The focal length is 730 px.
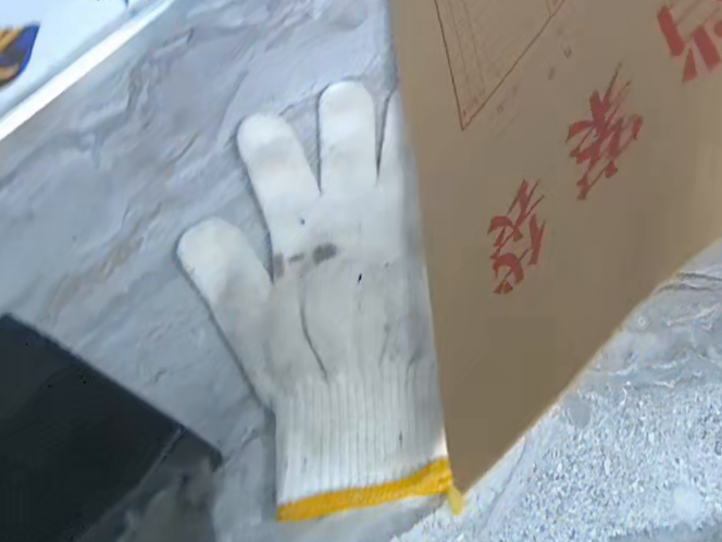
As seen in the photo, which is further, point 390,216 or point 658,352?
point 390,216

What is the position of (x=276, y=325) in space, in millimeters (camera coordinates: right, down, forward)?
(-35, 20, 370)

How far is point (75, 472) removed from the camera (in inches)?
12.80

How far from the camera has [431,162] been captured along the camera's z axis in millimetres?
365

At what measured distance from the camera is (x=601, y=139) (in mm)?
254

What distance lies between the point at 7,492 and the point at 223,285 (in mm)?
106

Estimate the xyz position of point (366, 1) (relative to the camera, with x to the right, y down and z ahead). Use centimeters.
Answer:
(0.3, -16.0, 45.7)

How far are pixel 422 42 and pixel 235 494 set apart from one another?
22.0cm

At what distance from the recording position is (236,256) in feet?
1.286

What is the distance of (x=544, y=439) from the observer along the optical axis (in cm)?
32.7

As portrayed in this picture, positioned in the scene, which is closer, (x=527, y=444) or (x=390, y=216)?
(x=527, y=444)

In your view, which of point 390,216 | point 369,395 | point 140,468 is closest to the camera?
point 140,468

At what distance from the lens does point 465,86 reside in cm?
34.8

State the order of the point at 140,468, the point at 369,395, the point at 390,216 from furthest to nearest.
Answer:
the point at 390,216
the point at 369,395
the point at 140,468

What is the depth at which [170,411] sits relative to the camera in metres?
0.369

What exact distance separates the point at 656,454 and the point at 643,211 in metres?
0.128

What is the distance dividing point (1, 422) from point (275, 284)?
0.364 feet

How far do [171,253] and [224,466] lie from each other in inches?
4.13

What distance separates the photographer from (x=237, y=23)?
469 millimetres

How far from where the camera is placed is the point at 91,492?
12.65 inches

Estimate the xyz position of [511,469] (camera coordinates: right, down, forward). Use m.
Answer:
(0.066, 0.076, 0.326)

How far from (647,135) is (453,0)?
17.8 centimetres
